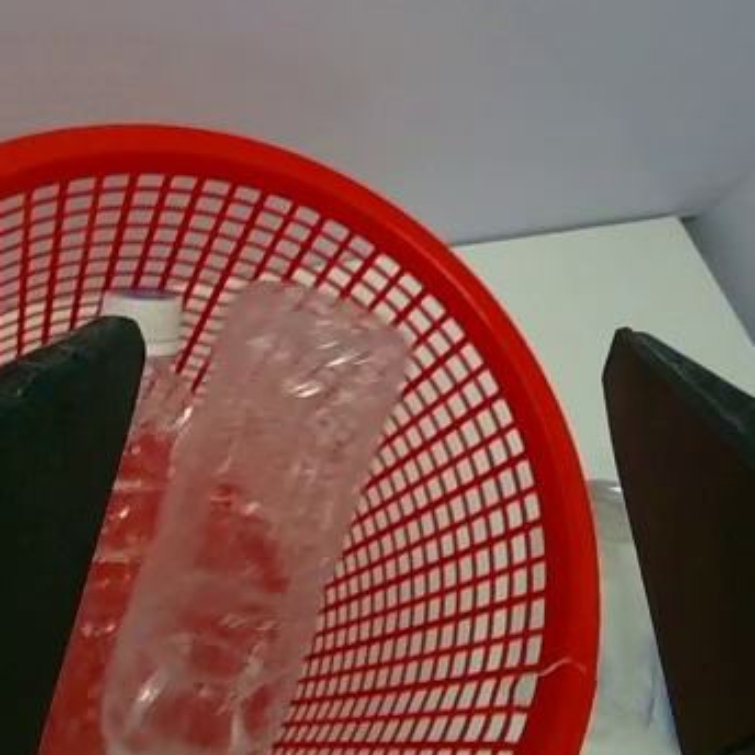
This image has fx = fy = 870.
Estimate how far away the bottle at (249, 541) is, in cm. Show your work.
Actual span ≈ 6.6 cm
Edges: (163, 511), (332, 571)
Span in the image = √((332 - 163)² + (571 - 511)²) = 179 px
Distance from the camera = focal length × actual span / span in the image = 870 × 6.6 / 179 = 32.1 cm
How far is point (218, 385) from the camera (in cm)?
32.6
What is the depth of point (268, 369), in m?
0.327
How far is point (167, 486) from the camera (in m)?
0.324
